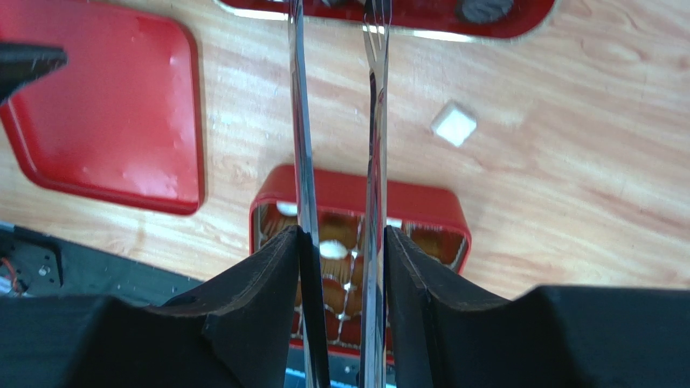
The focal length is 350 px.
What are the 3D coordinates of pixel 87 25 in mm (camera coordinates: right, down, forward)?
(-203, -134, 276)

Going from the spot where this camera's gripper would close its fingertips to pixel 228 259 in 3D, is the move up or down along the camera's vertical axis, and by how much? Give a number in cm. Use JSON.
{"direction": "down", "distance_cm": 5.9}

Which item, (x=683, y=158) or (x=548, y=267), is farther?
(x=548, y=267)

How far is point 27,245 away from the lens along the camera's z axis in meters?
0.403

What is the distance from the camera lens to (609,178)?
0.298 m

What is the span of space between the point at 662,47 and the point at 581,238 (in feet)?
0.564

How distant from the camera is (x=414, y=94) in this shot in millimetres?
279

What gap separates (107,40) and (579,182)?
41.8cm

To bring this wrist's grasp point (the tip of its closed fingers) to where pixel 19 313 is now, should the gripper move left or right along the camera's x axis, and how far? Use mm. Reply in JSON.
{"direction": "left", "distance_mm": 31}

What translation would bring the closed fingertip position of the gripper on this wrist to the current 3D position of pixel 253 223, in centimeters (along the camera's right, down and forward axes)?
(-7.2, 0.9, 14.3)

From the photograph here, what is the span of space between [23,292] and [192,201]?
304 millimetres

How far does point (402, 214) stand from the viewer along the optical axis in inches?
11.16

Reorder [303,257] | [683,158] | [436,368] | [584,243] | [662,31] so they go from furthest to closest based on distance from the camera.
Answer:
[584,243] → [683,158] → [662,31] → [303,257] → [436,368]

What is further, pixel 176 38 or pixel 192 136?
pixel 192 136

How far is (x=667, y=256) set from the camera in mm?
332

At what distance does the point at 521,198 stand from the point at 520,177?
0.022 metres

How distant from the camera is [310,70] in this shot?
10.92 inches

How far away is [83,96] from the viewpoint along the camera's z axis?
30.9cm

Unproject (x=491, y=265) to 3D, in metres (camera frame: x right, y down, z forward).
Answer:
(0.157, 0.075, 0.359)

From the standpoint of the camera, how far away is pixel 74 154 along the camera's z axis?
342mm

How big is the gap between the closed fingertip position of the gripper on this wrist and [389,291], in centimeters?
4.4

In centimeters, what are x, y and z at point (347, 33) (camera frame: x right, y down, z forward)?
(0.5, -12.0, 26.1)

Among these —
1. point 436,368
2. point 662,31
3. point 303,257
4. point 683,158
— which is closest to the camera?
point 436,368

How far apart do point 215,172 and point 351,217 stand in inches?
5.55

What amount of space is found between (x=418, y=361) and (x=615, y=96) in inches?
11.61

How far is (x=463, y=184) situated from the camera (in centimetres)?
31.5

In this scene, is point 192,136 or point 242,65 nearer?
point 242,65
